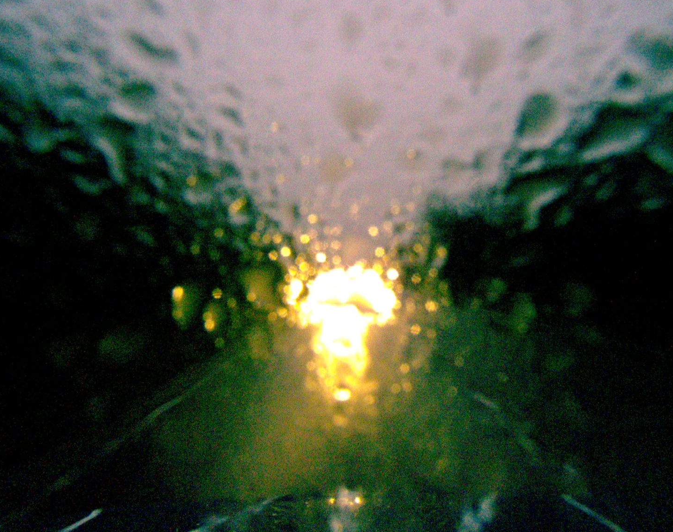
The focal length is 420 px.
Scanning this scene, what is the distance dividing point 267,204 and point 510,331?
59907mm

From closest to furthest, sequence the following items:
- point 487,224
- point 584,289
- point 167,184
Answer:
point 584,289 → point 487,224 → point 167,184

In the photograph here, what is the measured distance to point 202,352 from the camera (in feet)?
31.8

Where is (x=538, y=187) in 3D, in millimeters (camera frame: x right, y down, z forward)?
(12248, -4757, 25617)

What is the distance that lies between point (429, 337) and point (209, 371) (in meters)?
5.57

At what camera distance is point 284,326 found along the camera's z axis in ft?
48.3

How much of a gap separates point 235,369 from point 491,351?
515 centimetres

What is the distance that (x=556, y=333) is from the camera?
10.6 m

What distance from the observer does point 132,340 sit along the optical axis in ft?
54.8

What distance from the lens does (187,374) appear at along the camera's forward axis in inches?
312

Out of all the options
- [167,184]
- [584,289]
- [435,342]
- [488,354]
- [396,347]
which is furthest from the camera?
[167,184]

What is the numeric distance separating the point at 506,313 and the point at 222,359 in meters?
11.6

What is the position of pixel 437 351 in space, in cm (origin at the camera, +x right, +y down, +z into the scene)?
(213, 184, 889)

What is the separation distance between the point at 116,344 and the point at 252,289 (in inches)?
1113

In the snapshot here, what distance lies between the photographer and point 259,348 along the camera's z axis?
1019 cm

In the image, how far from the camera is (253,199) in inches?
2676

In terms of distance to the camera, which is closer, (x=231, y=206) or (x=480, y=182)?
(x=480, y=182)

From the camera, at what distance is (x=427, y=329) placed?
1253 cm

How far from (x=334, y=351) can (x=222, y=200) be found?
55.9 metres

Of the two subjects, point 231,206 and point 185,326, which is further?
point 231,206

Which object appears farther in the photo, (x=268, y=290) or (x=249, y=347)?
(x=268, y=290)

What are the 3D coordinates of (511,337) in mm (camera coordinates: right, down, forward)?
(4368, 1793, 10448)

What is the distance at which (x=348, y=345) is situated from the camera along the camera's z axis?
8.49 m
